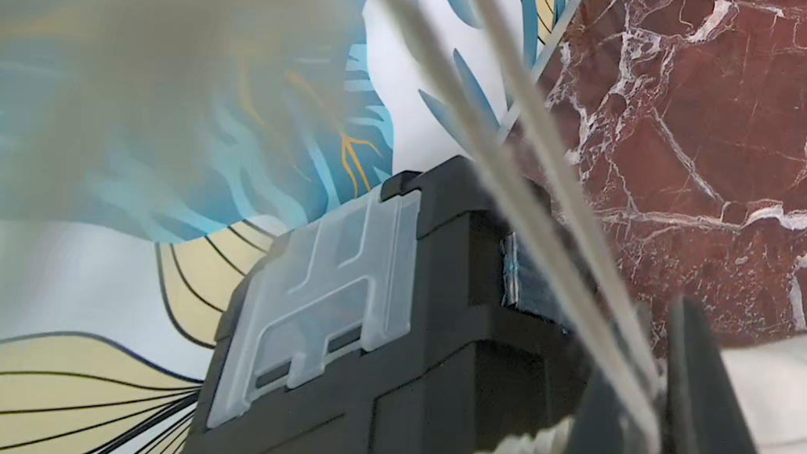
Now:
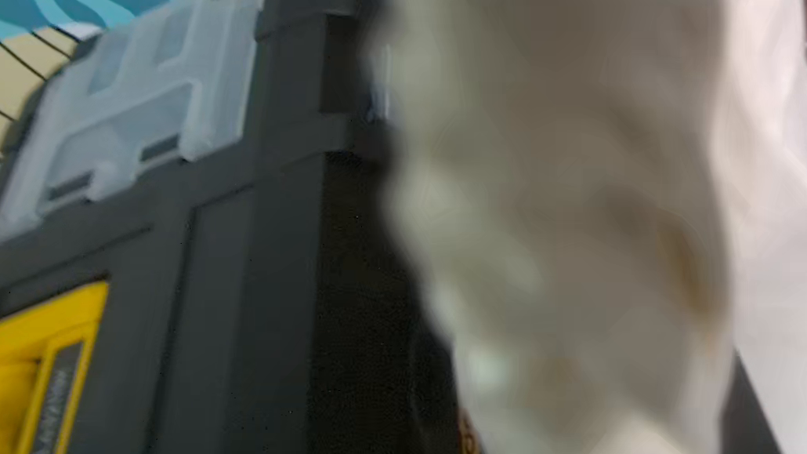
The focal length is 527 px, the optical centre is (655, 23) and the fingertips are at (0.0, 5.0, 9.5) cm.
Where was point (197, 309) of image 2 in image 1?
out of view
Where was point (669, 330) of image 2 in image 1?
out of view
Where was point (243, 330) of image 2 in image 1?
out of view
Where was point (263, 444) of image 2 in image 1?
out of view
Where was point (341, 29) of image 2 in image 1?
[480, 224]
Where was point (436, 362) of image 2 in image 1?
out of view
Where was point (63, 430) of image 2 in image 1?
out of view
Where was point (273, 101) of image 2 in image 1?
[433, 295]
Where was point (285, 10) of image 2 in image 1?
[439, 210]
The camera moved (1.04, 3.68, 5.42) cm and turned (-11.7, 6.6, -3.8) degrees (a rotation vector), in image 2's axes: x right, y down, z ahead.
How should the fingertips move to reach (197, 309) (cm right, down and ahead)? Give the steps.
In image 1: out of view, so can't triangulate
Estimated depth ≈ 19.4 cm
Right of the camera ≈ -16.9 cm
Down from the camera ≈ 9.9 cm
From the fingertips = (right, down, depth) - fingertips = (-16.9, 9.9, 19.4) - (0.0, 5.0, 9.5) = (-16.9, 4.9, 9.9) cm
Between the fingers? no
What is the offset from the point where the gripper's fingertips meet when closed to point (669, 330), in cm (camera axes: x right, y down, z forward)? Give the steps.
In image 1: out of view, so can't triangulate
Estimated depth ≈ 8.8 cm
Right of the camera ≈ 0.2 cm
Down from the camera ≈ 4.8 cm
From the fingertips = (right, down, depth) - fingertips = (0.2, 4.8, 8.8) - (0.0, 5.0, 9.5) = (0.2, -0.2, -0.7) cm
Between the fingers? yes
